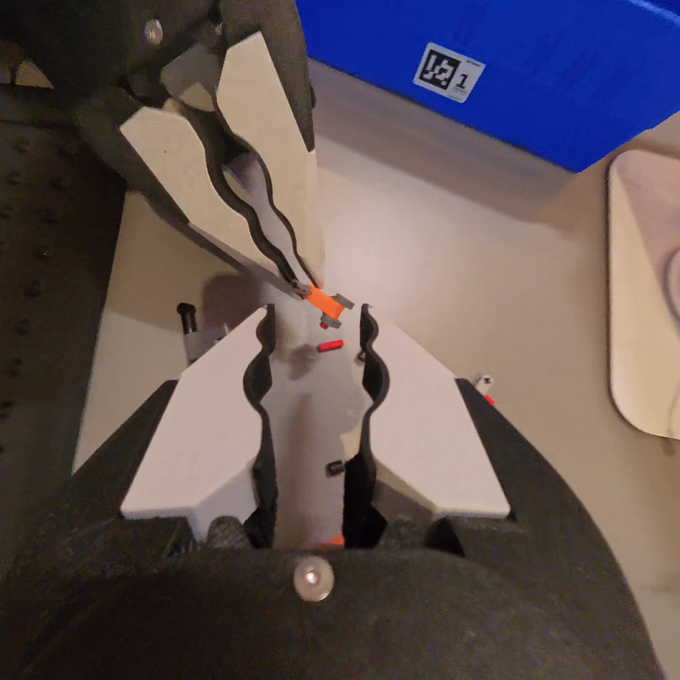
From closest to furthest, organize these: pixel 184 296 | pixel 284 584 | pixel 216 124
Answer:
1. pixel 284 584
2. pixel 216 124
3. pixel 184 296

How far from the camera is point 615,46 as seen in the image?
198 millimetres

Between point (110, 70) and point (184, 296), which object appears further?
point (184, 296)

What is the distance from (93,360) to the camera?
0.627 feet

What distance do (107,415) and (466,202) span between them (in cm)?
28.0

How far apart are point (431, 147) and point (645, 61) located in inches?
4.68

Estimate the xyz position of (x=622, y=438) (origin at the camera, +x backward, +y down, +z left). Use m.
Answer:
(-0.245, 0.067, -0.189)

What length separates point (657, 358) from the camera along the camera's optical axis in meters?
0.260

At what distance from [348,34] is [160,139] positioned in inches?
7.32

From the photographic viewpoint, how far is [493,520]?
0.063m

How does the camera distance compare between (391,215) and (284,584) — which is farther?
(391,215)

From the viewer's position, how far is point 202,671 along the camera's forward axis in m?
0.040

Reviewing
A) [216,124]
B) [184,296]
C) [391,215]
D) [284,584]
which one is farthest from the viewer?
[391,215]

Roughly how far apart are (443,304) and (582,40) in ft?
0.524

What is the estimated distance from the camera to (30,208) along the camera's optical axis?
184 millimetres

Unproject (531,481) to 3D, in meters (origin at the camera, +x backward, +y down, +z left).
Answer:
(-0.070, 0.028, -0.037)

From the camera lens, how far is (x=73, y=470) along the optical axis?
0.179m

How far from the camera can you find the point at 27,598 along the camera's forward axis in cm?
4.7

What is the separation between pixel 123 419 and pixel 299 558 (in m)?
0.182

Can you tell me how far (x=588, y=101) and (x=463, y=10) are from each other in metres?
0.098

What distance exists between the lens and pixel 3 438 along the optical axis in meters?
0.159

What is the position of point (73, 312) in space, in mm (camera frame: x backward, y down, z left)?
(-182, -15, 150)

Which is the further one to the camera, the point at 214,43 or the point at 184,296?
the point at 184,296
